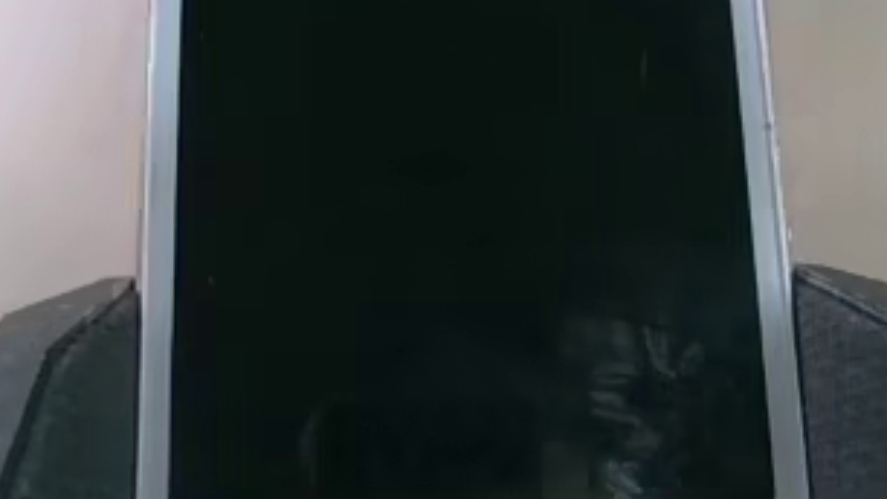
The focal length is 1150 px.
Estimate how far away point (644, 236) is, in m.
0.105
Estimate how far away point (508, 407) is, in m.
0.103
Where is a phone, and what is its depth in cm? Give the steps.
Pixel: (450, 137)
Edges: (149, 142), (772, 142)
Span in pixels = 772 - 149 = 623 px
Real span ≈ 5.8 cm
Depth = focal length * real span / span in pixels = 1150 * 5.8 / 623 = 10.7 cm
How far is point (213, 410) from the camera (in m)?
0.104
